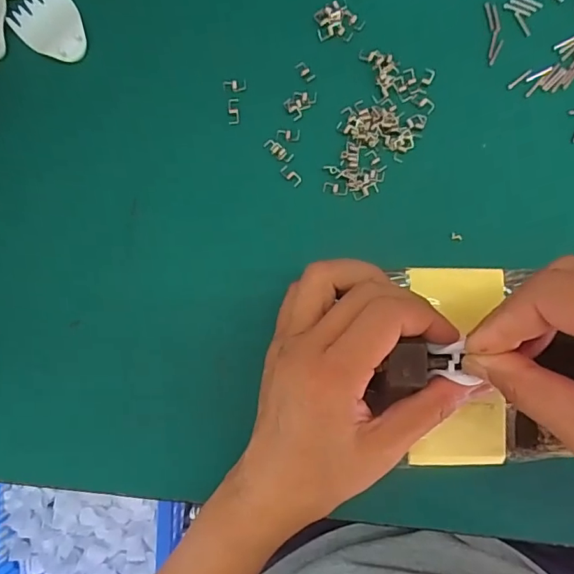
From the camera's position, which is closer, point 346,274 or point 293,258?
point 346,274

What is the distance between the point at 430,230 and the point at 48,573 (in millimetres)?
1047

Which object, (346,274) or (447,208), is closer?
(346,274)

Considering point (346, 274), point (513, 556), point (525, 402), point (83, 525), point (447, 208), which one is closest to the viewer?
point (525, 402)

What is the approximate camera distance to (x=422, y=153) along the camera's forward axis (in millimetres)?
299

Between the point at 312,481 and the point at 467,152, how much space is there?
20.5 centimetres

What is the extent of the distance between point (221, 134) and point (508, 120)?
166 mm

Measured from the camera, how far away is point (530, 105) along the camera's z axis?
0.301m

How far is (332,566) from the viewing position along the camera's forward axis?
1.132ft

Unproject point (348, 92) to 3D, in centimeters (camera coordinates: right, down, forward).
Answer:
(3.5, -11.4, 30.5)

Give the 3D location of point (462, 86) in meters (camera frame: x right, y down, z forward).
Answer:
(0.101, -0.115, 0.303)

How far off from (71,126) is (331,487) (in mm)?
268

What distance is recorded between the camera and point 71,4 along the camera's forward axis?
31.5 cm

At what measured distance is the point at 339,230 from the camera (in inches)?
11.80

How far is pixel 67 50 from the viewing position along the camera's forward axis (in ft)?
1.017

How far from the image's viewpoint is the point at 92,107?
31.5cm

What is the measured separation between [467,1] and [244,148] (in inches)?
6.00

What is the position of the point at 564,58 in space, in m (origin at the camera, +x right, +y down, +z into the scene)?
(0.156, -0.128, 0.302)

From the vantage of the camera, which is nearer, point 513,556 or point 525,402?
point 525,402

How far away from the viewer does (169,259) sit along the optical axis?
0.310 m

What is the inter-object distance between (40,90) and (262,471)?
27.2 cm

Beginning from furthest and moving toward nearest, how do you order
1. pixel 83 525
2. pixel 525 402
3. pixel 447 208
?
1. pixel 83 525
2. pixel 447 208
3. pixel 525 402

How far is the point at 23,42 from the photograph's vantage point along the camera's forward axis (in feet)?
1.034
